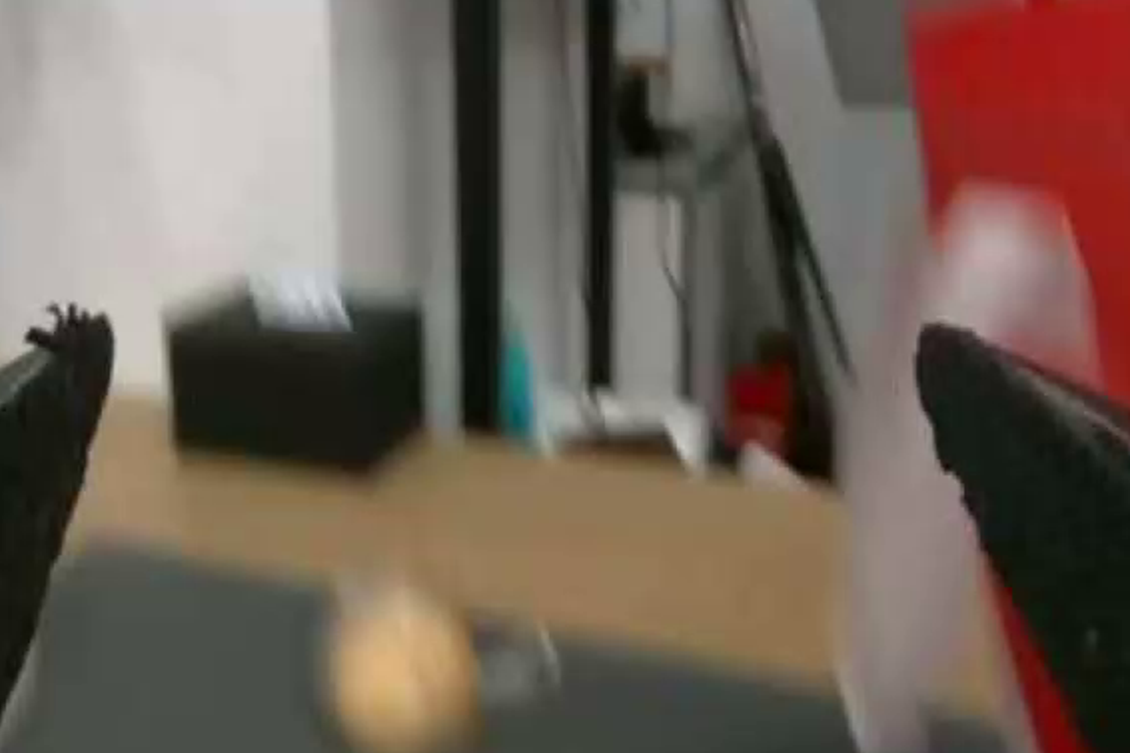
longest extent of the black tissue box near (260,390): 0.22 meters
